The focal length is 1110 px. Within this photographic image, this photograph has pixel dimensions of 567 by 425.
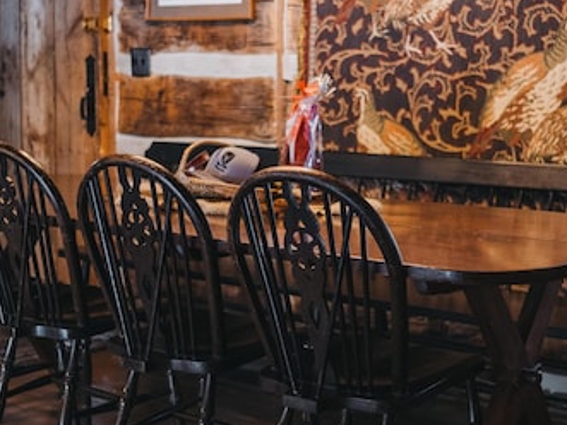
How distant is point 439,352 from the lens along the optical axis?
8.50 ft

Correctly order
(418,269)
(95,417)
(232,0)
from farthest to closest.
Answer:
(232,0) → (95,417) → (418,269)

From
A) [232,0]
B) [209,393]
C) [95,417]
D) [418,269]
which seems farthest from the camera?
[232,0]

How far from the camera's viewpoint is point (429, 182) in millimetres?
3916

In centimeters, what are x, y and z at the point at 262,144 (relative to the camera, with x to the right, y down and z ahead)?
(-8, -27, 448)

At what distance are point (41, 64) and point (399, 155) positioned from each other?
2.16 m

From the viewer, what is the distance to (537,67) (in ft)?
12.0

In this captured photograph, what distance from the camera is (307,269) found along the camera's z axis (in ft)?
7.36

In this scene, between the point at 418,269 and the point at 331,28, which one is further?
the point at 331,28

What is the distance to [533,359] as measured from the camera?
254 centimetres

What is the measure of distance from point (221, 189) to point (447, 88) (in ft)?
3.69

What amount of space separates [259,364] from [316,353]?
200 centimetres

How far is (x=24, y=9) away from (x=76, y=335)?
9.57 ft

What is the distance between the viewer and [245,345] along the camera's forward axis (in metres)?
2.67

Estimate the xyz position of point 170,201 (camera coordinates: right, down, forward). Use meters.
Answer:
(-0.25, -0.02, 2.44)

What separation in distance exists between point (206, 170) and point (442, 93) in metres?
1.06

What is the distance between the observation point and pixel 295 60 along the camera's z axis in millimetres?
4354

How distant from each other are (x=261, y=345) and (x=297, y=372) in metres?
0.34

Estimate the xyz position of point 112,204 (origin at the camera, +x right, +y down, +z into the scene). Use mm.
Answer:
(-392, -17, 2555)

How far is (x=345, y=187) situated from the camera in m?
2.10

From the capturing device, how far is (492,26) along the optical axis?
375 cm

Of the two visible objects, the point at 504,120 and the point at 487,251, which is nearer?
the point at 487,251

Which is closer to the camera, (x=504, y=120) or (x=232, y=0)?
(x=504, y=120)
